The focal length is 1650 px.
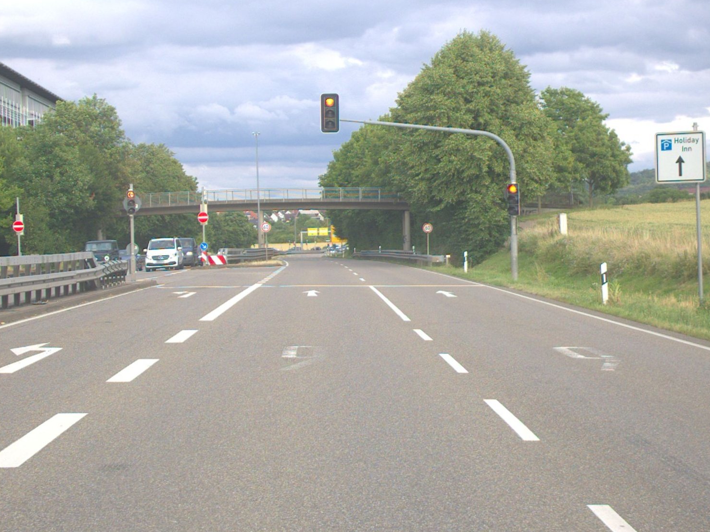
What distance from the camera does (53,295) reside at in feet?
122

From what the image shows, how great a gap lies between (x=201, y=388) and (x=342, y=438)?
13.8 feet

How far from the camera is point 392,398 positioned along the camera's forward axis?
15178 mm

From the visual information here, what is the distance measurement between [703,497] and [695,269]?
3657cm

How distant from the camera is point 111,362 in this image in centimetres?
1965

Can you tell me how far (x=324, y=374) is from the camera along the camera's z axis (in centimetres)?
1785

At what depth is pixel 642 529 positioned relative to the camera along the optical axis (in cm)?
859

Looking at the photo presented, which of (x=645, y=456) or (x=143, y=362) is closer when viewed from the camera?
(x=645, y=456)

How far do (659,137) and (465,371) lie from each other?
51.1ft

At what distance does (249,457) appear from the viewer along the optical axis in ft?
36.7

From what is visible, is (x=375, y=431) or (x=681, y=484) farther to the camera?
(x=375, y=431)

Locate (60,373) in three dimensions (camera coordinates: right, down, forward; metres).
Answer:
(-3.26, 1.18, 18.22)

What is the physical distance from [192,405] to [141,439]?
8.33 ft

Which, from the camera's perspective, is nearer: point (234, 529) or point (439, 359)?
point (234, 529)

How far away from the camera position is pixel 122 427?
42.3 feet

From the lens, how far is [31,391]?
1605 cm

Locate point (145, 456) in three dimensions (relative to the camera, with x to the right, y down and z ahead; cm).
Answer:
(-143, 129, 1121)

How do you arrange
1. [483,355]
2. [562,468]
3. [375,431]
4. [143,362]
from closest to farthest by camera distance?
[562,468] → [375,431] → [143,362] → [483,355]

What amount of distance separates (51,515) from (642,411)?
6.87 m

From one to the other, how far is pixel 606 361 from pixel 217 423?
304 inches

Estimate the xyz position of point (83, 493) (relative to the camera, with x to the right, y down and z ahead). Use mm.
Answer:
(-1593, 1326, 9651)

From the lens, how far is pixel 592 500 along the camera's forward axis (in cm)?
950

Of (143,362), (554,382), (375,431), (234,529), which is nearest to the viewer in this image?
(234,529)
